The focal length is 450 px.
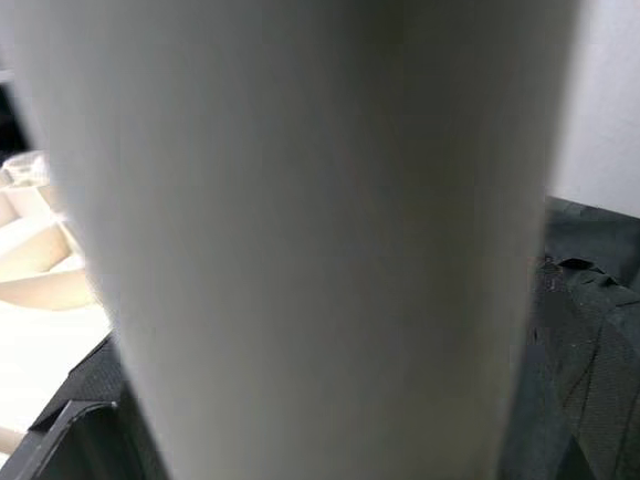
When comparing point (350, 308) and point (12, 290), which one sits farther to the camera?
point (12, 290)

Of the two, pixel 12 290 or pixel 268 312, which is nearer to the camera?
pixel 268 312

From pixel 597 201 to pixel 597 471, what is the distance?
463mm

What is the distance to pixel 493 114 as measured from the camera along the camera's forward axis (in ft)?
0.210

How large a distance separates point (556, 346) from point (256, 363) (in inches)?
2.30

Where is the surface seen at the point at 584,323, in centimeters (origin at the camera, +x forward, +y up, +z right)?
(7.4, -1.4, 4.5)

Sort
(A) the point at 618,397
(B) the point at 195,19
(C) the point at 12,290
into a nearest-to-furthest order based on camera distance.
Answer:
(B) the point at 195,19 → (A) the point at 618,397 → (C) the point at 12,290

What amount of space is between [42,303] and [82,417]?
0.315 metres

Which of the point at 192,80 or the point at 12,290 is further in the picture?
the point at 12,290

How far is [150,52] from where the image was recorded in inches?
1.63

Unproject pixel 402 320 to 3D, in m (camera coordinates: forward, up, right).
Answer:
(0.054, -0.010, 0.010)

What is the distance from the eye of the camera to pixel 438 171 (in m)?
0.048

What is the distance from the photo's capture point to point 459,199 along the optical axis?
0.053 meters

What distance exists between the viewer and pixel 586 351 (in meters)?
0.074

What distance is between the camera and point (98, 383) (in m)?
0.067

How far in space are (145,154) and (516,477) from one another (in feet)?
0.770

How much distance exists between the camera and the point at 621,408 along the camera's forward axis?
66 millimetres

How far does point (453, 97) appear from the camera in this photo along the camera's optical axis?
0.047 m

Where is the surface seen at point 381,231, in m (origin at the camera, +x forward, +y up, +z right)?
(0.047, 0.001, 0.007)

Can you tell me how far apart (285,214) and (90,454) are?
46 mm

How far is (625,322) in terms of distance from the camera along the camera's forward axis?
0.224 ft

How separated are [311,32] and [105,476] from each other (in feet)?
0.215

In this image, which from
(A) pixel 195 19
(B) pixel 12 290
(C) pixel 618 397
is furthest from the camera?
(B) pixel 12 290
